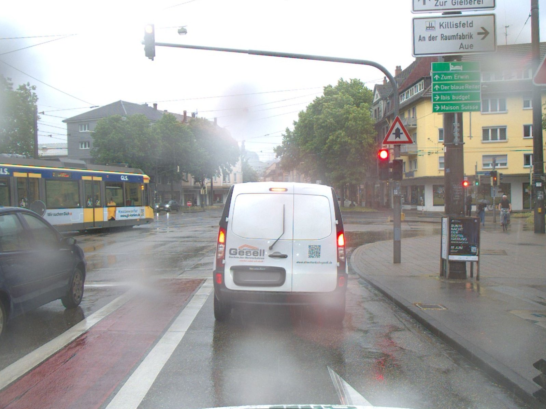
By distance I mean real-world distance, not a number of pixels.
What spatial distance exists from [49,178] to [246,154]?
19572 millimetres

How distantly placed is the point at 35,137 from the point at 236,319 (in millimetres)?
76163

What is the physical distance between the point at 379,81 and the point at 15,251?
28.2 ft

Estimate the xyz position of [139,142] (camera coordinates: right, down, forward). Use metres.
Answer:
(-18.87, -8.32, 78.46)

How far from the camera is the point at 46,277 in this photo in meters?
6.83

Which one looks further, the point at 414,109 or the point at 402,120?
the point at 402,120

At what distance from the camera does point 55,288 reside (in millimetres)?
7316

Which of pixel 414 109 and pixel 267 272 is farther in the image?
pixel 414 109

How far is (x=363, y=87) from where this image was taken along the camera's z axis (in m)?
11.9

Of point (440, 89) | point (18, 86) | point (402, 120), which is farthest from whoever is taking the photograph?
point (18, 86)

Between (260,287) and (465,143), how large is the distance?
6.72 meters

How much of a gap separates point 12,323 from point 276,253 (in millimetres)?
3003

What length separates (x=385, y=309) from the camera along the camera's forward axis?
817cm

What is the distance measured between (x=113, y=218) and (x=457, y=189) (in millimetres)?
20812

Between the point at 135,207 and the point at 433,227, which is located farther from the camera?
the point at 135,207

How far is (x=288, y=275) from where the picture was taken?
22.3 feet

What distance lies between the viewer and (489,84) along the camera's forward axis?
1135 centimetres

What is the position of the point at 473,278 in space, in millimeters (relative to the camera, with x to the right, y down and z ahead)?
(4193, 1477, 11460)

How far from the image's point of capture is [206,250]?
684 cm

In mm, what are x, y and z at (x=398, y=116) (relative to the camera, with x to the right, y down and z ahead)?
(3368, -2245, 14721)

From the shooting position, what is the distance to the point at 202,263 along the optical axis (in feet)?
22.3

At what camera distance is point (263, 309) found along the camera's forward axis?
675 centimetres

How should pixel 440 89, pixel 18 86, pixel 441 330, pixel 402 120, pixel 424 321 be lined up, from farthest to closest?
pixel 18 86
pixel 402 120
pixel 440 89
pixel 424 321
pixel 441 330
